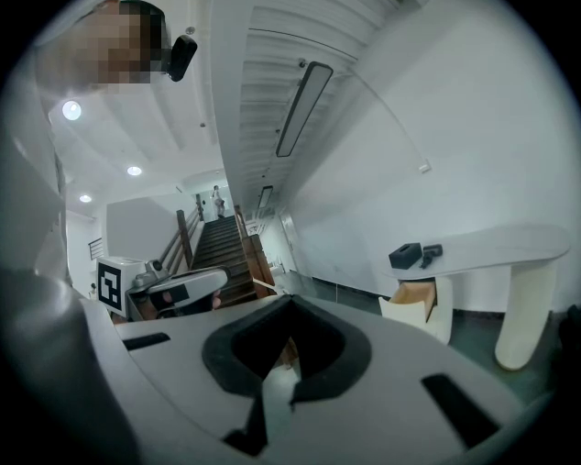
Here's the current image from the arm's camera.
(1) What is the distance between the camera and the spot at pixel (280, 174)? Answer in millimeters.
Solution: 2948 mm
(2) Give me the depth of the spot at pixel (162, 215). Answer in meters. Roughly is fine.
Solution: 2.26 m
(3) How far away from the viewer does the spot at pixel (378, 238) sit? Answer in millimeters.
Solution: 1409 mm
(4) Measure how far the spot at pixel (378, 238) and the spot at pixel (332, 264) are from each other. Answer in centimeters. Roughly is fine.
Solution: 125 cm
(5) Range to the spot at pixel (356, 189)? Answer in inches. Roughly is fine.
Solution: 59 in
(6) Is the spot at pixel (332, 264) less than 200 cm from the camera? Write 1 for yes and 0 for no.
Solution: 0
